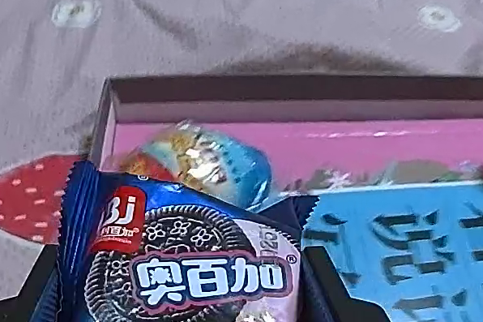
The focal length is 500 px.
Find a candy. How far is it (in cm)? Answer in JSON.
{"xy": [190, 154], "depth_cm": 19.2}
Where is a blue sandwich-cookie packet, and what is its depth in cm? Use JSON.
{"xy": [177, 286], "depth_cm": 10.3}
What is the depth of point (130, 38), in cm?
31.9
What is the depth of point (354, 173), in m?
0.25
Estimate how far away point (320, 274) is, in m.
0.10
